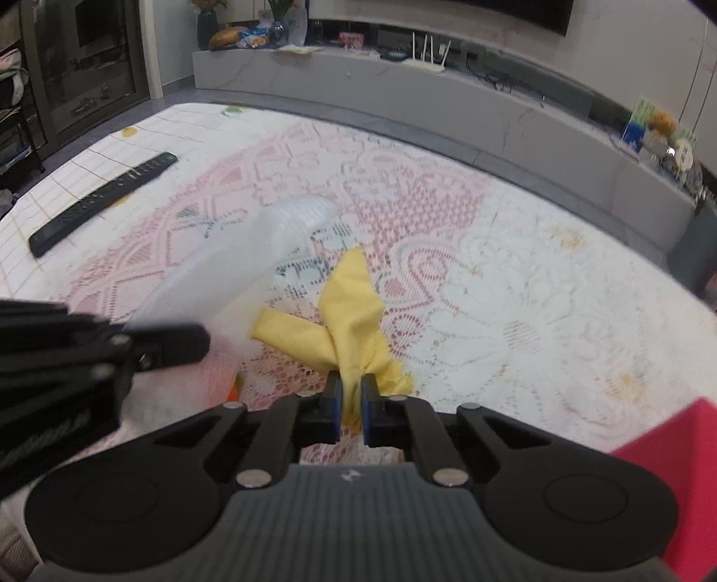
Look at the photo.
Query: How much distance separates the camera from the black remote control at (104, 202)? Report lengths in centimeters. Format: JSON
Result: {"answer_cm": 29.6}
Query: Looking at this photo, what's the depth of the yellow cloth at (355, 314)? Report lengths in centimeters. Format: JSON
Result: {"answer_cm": 14.2}
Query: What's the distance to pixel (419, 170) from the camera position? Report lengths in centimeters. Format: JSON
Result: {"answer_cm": 37.1}
